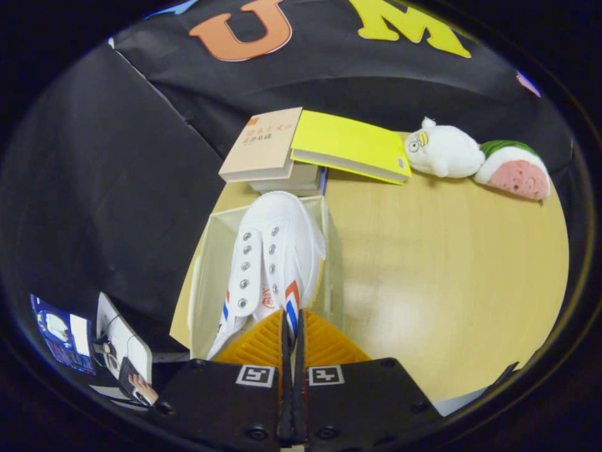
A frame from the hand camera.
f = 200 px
point column 416, row 152 ↔ the yellow book at column 352, row 144 distance: 14.3 centimeters
which nearer the wooden table at column 439, row 270 vs point column 175, row 100: the wooden table at column 439, row 270
distance camera to the white plush toy at column 445, row 150: 30.8 centimeters
